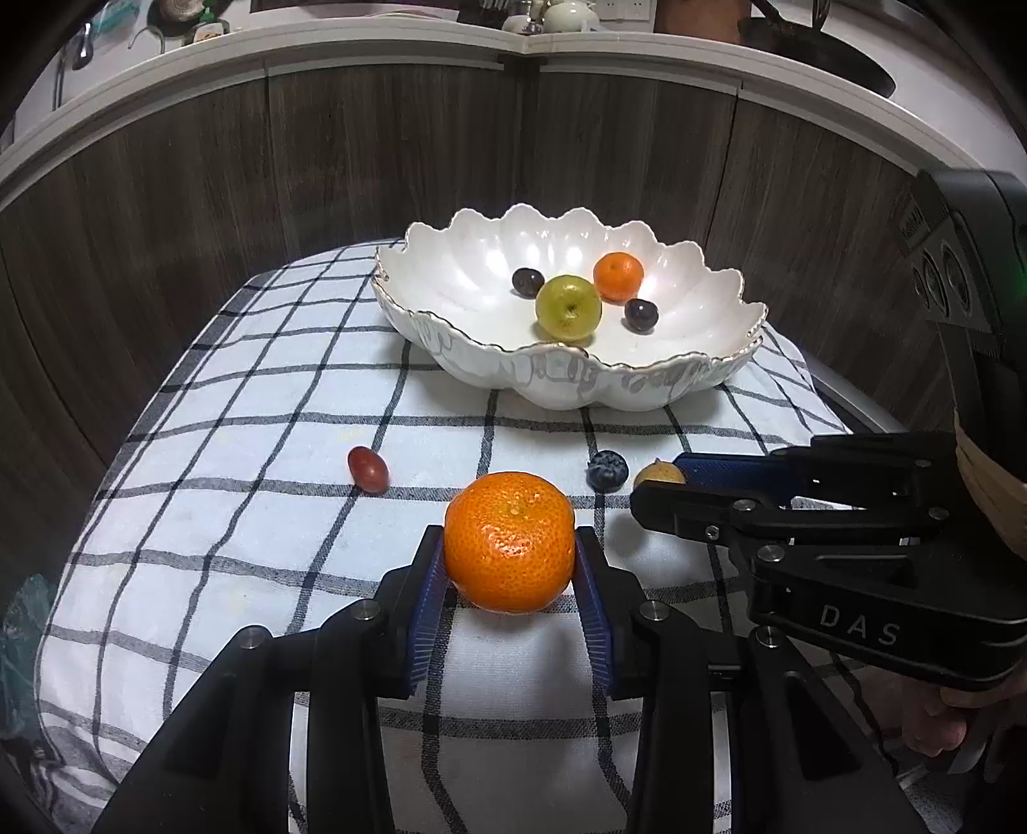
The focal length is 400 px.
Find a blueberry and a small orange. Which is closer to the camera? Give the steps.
Blueberry: at (608, 470), depth: about 19.3 cm
Small orange: at (508, 537), depth: about 10.4 cm
Comparison: 10.4 < 19.3
Closer to the camera: small orange
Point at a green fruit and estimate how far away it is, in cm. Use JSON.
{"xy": [569, 305], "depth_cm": 25.5}
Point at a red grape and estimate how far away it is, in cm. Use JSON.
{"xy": [369, 470], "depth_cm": 18.4}
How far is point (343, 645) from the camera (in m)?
0.07
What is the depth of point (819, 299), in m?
0.37
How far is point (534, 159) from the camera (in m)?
0.58
